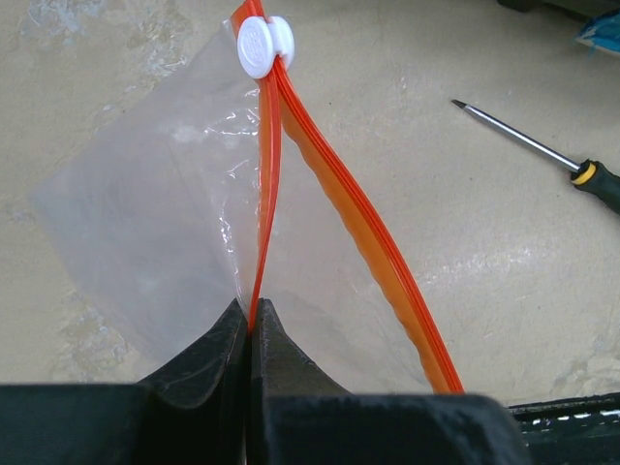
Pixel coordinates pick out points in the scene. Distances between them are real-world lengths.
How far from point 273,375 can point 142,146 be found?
0.857ft

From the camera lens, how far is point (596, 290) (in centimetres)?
32.6

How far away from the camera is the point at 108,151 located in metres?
0.299

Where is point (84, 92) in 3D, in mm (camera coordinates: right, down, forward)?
(-166, -103, 293)

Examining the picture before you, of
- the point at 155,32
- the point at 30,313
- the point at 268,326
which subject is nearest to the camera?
the point at 268,326

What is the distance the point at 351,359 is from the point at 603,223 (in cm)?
20.8

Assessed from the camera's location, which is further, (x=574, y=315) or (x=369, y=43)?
(x=574, y=315)

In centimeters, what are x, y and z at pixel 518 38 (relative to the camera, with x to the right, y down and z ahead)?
(13.9, -13.1, 29.2)

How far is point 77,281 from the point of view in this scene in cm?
31.9

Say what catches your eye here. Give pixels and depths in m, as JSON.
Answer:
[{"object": "screwdriver", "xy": [604, 183], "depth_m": 0.293}]

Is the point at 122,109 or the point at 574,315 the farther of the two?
the point at 574,315

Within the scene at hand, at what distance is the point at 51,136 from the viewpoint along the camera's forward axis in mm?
298

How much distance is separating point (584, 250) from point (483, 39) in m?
0.168

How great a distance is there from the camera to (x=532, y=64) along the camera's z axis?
295 mm

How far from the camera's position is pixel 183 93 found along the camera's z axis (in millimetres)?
292

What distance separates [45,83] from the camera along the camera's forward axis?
0.954ft

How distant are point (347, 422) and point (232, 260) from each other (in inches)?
11.23

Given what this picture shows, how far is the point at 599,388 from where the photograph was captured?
341mm
